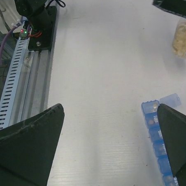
Q: lateral delta fingertips to the pills seen at column 184, row 42
(Unit: cm)
A: 13.8 centimeters to the right
Q: Under 50 centimeters from my fingertips to the lid seen at column 170, row 99?
A: yes
Q: Along the line the hand is pointing, how far ahead of the fingertips does the pills seen at column 184, row 42 lie? (Unit: cm)
A: 17.8 centimeters
